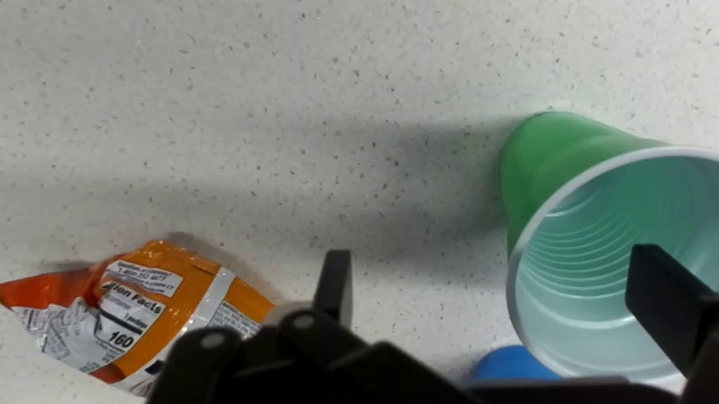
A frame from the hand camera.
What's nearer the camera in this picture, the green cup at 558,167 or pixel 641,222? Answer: The green cup at 558,167.
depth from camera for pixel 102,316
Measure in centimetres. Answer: 25.1 cm.
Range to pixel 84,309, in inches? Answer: 10.1 in.
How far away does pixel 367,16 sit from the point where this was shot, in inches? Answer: 10.0 in.
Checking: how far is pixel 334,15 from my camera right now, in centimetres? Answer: 25.5 cm.
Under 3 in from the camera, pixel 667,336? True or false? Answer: False.
